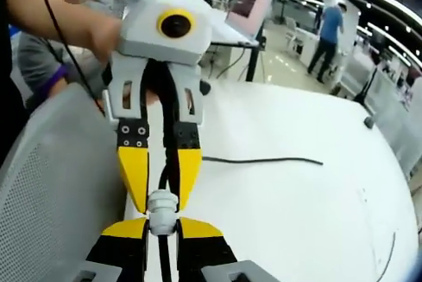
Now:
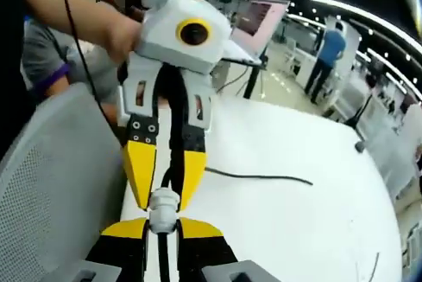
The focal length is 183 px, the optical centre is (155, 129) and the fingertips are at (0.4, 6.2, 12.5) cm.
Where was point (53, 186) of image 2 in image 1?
[56, 186]
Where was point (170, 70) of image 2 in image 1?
[156, 66]
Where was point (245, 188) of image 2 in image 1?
[250, 173]
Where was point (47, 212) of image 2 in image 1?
[51, 210]
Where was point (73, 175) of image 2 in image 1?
[75, 172]
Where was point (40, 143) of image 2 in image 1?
[39, 146]
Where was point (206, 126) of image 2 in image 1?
[199, 121]
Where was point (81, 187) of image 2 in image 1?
[84, 183]
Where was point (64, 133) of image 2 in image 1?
[62, 134]
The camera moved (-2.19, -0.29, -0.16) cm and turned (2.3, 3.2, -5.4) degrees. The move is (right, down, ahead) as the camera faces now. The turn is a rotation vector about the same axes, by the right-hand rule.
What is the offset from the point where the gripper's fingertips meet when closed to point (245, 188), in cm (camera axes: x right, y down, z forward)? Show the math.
Same point in image 1: (250, 173)
Lens distortion: too large to triangulate
Depth by eye ≈ 32.0 cm
Right of the camera ≈ 17.9 cm
Down from the camera ≈ 11.6 cm
Offset = (right, down, depth) − fingertips = (17.9, 11.6, 32.0) − (0.4, 6.2, 12.5) = (17.5, 5.4, 19.5) cm
Is that point where the fingertips would close? no
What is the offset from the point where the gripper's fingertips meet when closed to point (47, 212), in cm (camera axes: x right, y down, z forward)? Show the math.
Same point in image 1: (51, 210)
Lens distortion: too large to triangulate
Depth by eye ≈ 19.1 cm
Right of the camera ≈ -14.2 cm
Down from the camera ≈ 10.8 cm
Offset = (right, down, depth) − fingertips = (-14.2, 10.8, 19.1) − (0.4, 6.2, 12.5) = (-14.6, 4.6, 6.6) cm
Is that point where the fingertips would close? no
